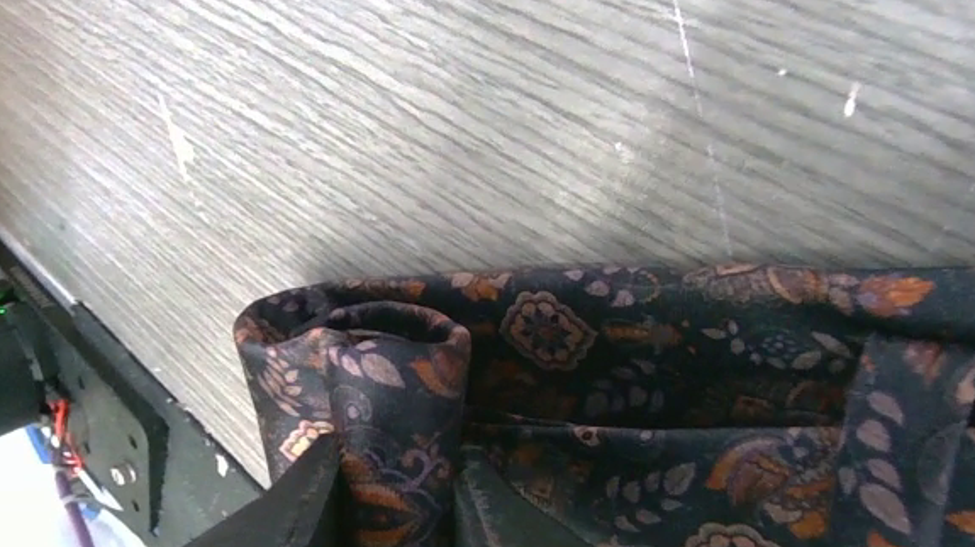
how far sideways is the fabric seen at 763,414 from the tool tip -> Right by 2.3 in.
